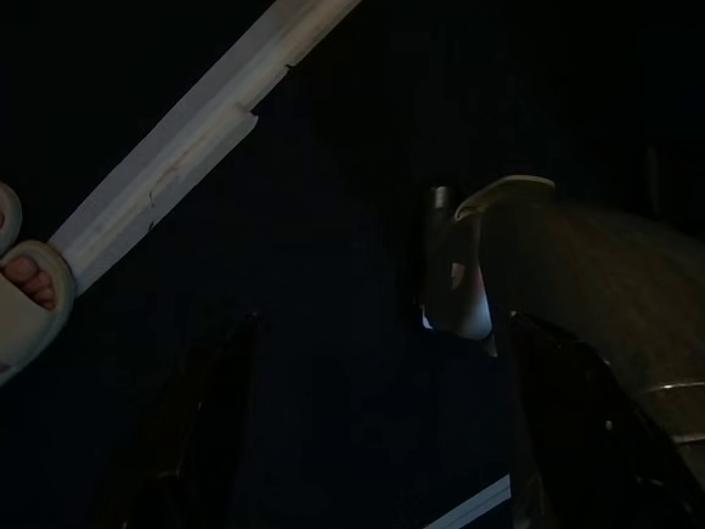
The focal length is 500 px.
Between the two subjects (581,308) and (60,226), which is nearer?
(581,308)

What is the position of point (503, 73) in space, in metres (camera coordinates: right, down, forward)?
(0.174, -0.219, 0.569)

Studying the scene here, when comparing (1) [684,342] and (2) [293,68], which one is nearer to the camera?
(1) [684,342]

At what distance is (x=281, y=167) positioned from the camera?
22.04 inches

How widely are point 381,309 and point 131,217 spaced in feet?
1.004

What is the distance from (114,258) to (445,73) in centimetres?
42.9

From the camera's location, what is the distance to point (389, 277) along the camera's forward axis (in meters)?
0.610

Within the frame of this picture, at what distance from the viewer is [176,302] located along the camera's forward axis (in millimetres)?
579

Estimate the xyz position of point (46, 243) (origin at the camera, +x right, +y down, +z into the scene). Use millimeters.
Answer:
(-337, -23, 547)

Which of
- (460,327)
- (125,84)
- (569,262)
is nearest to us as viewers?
(569,262)

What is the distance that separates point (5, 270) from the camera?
52.7 cm

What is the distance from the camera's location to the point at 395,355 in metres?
0.628

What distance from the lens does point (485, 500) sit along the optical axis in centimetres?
67.1

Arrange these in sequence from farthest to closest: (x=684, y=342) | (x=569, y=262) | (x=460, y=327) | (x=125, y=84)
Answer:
(x=125, y=84) → (x=460, y=327) → (x=569, y=262) → (x=684, y=342)

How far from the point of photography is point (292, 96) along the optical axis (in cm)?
54.6

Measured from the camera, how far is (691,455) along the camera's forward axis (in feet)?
0.297

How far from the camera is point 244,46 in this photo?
0.527 m

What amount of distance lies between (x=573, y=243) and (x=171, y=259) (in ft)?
1.632

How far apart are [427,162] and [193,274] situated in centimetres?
30.5

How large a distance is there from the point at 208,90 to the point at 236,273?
0.663 ft

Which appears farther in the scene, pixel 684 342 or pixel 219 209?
pixel 219 209

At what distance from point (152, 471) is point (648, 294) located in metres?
0.118

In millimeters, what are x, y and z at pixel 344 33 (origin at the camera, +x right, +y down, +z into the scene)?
(-8, -253, 545)
